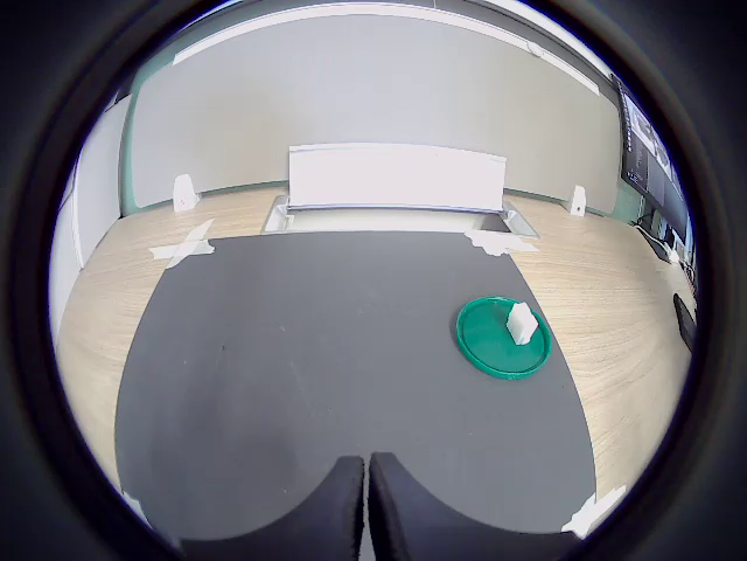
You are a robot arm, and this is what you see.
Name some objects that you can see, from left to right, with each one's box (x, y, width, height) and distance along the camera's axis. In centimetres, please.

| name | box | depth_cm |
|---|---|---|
| black mat | [116, 233, 479, 307] | 21.8 |
| white tape | [149, 219, 66, 50] | 34.1 |
| white block | [173, 174, 27, 39] | 41.3 |
| green plate | [456, 296, 95, 83] | 24.6 |
| white tape | [465, 230, 73, 26] | 35.7 |
| white block | [507, 303, 31, 42] | 23.1 |
| white block | [564, 186, 22, 30] | 46.0 |

